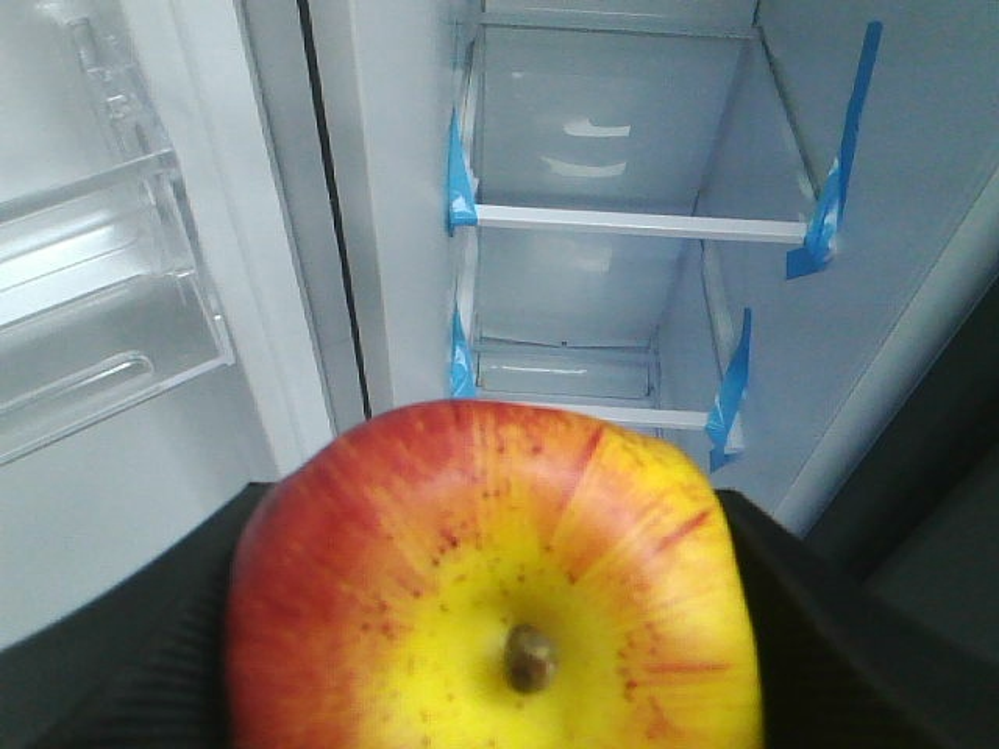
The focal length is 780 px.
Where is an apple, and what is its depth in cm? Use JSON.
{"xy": [504, 576], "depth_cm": 8.5}
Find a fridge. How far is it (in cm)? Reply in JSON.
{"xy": [289, 217], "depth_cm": 35.3}
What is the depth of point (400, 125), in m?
0.436
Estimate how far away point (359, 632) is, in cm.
7.6
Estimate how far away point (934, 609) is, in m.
0.575
